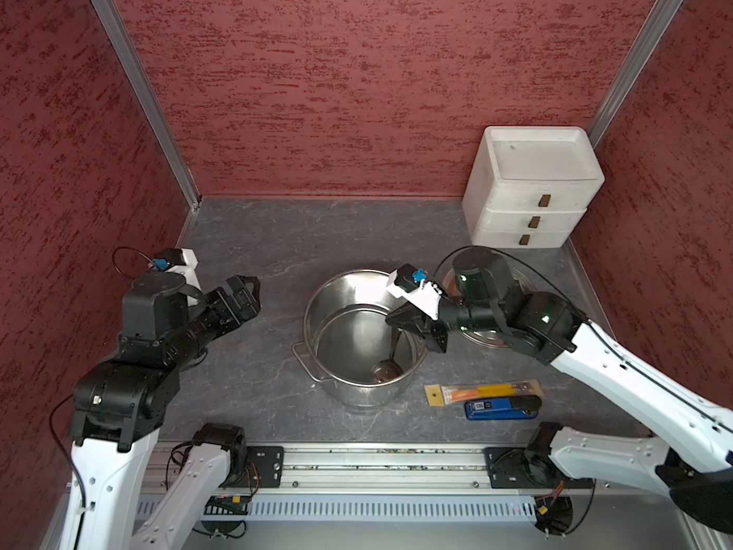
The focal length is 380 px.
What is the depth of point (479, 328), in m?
0.56
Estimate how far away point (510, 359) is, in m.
0.90
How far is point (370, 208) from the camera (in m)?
1.21
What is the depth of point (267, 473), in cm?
74.3
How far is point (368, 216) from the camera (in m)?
1.19
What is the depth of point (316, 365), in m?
0.71
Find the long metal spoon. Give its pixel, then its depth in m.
(274, 355), 0.905 m
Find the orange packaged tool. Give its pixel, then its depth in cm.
(437, 396), 83.5 cm
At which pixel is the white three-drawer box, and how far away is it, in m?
(518, 203), 0.989 m
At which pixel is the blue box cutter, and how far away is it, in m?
(511, 407), 0.789 m
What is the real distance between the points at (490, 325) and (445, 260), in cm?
11.3
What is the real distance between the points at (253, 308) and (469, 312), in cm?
31.8
